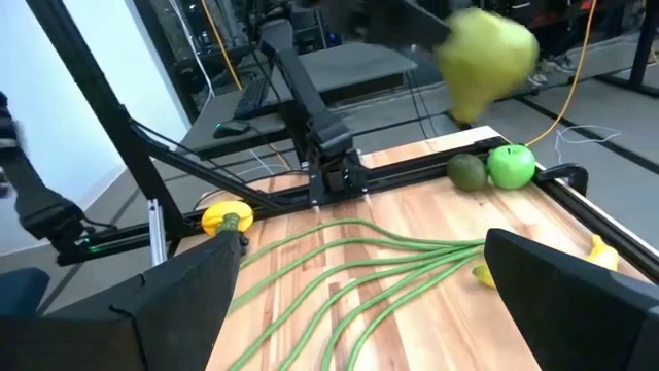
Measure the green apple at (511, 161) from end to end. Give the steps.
Actual size: about 8.1 cm
Opposite edges: (511, 144), (511, 189)
Apparent size = 189 - 144 = 45 px
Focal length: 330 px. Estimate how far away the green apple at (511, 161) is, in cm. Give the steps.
Distance from the camera = focal length * actual size / apparent size = 330 * 8.1 / 45 = 59.4 cm
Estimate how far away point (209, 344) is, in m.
0.086
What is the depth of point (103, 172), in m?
2.921
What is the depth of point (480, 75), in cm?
31.0
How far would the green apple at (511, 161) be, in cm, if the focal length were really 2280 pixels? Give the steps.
Distance from the camera = focal length * actual size / apparent size = 2280 * 8.1 / 45 = 410.4 cm
